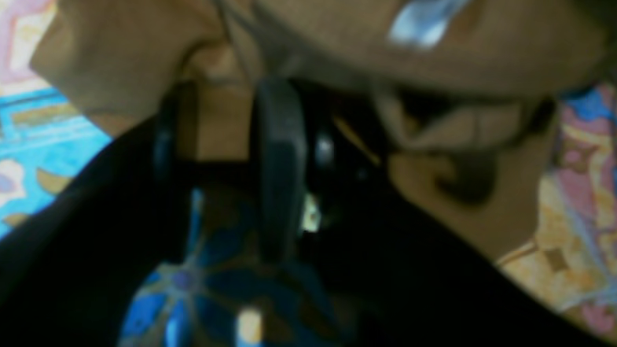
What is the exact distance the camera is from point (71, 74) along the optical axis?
0.10 metres

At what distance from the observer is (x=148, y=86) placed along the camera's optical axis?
0.11 metres

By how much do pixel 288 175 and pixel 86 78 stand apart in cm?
6.1

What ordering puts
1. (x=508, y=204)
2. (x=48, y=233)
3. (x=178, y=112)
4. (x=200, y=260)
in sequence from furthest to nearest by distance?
1. (x=508, y=204)
2. (x=200, y=260)
3. (x=178, y=112)
4. (x=48, y=233)

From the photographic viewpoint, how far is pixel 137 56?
0.346 feet

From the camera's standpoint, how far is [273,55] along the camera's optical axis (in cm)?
12.0

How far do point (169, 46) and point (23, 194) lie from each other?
0.06 m

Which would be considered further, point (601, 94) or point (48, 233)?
point (601, 94)

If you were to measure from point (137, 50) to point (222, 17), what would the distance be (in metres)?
0.03

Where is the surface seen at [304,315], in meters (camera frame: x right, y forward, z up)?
(-0.002, 0.121, -0.038)

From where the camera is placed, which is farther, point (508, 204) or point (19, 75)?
point (508, 204)

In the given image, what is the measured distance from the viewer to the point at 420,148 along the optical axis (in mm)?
133

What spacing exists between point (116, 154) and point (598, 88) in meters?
0.17

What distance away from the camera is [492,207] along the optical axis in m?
0.14

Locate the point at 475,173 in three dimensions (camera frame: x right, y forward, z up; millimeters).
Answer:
(49, 137, 0)

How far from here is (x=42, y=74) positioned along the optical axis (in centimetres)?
10.3

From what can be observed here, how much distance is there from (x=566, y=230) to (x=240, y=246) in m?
0.11

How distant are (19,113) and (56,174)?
19mm

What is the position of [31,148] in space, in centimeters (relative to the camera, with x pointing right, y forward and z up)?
(-7.4, 10.4, 0.6)

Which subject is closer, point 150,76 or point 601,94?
point 150,76

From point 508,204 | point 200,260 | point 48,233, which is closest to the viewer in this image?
point 48,233

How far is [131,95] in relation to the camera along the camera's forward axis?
0.345 ft

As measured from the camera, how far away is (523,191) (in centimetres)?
13.9
